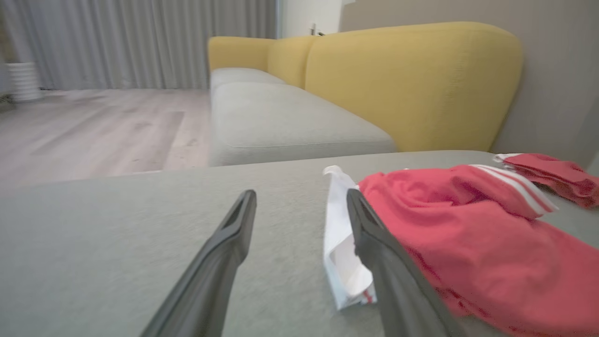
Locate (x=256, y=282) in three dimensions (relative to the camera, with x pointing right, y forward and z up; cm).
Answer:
(-3.5, 18.1, -8.3)

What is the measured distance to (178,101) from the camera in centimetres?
244.8

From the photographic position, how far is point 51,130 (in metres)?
1.473

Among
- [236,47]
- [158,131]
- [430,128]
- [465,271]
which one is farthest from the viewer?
[236,47]

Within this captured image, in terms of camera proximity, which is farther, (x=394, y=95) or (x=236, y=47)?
(x=236, y=47)

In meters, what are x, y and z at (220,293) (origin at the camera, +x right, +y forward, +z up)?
(-0.024, 0.068, -0.035)

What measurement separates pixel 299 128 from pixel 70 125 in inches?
75.74

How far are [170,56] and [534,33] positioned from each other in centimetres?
355.6

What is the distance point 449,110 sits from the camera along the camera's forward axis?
63.7 centimetres

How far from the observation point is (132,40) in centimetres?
274.5

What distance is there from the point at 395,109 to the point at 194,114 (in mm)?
1809

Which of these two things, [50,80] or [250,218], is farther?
[50,80]

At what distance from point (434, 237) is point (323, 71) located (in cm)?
130.2

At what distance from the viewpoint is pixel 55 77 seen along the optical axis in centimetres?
264.7

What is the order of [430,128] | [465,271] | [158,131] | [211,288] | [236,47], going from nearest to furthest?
1. [211,288]
2. [465,271]
3. [430,128]
4. [158,131]
5. [236,47]

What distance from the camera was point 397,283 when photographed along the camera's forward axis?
2.48 inches

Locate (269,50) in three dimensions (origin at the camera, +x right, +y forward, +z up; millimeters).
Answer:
(-316, 2399, 1358)

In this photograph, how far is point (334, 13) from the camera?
5.539ft

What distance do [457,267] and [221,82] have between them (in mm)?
1690

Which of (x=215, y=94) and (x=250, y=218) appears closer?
(x=250, y=218)

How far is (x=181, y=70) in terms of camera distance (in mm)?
3073

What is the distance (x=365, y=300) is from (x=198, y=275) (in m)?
0.147

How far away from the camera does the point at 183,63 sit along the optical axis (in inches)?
119.71
